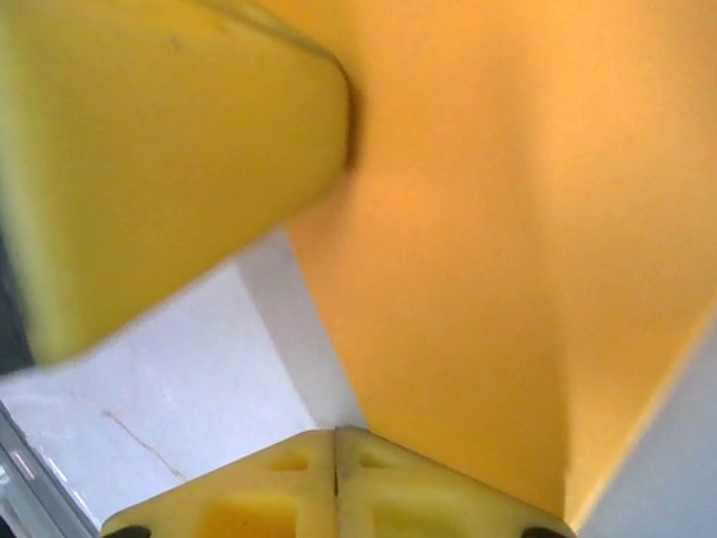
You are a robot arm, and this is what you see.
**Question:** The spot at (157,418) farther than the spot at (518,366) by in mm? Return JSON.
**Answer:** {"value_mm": 72}

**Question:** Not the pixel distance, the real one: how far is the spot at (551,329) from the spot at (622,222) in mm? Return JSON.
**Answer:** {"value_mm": 14}

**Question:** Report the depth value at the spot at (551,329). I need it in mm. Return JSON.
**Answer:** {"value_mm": 64}

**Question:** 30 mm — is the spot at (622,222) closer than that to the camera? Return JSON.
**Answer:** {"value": false}

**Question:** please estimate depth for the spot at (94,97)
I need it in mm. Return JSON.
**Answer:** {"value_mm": 46}

